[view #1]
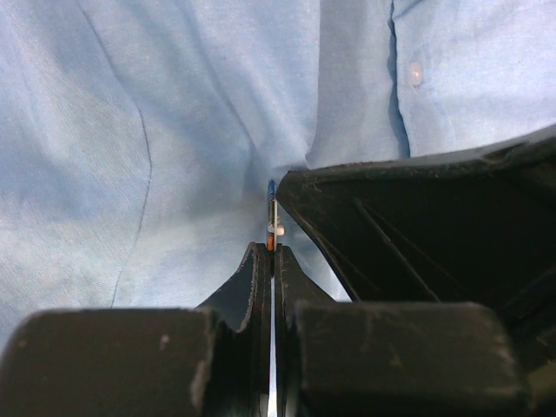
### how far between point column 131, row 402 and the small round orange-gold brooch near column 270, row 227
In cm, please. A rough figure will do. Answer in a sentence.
Measured in 3D, the distance from point column 131, row 402 to the small round orange-gold brooch near column 270, row 227 is 12 cm.

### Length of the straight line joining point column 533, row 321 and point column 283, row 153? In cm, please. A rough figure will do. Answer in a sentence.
The distance separating point column 533, row 321 and point column 283, row 153 is roughly 11 cm.

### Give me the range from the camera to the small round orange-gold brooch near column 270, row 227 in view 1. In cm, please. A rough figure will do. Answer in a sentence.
The distance from the camera to the small round orange-gold brooch near column 270, row 227 in view 1 comes out to 15 cm.

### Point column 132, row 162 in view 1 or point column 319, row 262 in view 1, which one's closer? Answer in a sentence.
Comparing point column 319, row 262 in view 1 and point column 132, row 162 in view 1, the smaller distance from the camera belongs to point column 132, row 162 in view 1.

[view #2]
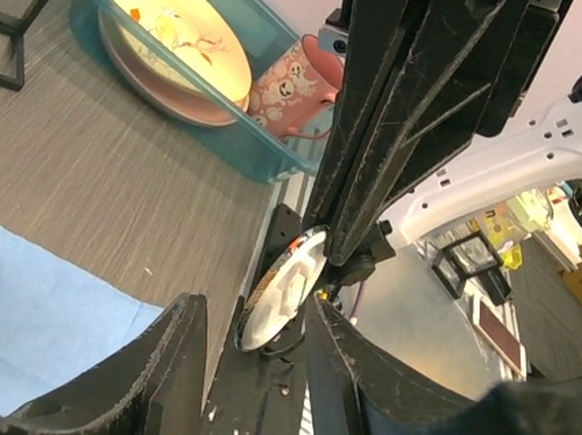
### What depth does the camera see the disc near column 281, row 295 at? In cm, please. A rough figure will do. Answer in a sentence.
Looking through the camera, the disc near column 281, row 295 is about 15 cm away.

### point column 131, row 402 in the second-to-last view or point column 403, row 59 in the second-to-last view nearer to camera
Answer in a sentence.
Comparing point column 131, row 402 in the second-to-last view and point column 403, row 59 in the second-to-last view, the smaller distance from the camera belongs to point column 131, row 402 in the second-to-last view.

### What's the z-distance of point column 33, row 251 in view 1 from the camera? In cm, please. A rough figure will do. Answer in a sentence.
Seen from the camera, point column 33, row 251 in view 1 lies at a depth of 14 cm.

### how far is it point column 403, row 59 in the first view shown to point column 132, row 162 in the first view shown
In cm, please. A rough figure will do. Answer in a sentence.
A string stretched from point column 403, row 59 in the first view shown to point column 132, row 162 in the first view shown would measure 14 cm.

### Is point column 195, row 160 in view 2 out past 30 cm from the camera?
Yes

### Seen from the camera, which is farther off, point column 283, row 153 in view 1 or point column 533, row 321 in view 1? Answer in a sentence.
Measured from the camera, the farther of point column 283, row 153 in view 1 and point column 533, row 321 in view 1 is point column 283, row 153 in view 1.

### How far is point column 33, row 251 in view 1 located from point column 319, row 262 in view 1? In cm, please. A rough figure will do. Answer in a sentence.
The Euclidean distance from point column 33, row 251 in view 1 to point column 319, row 262 in view 1 measures 13 cm.

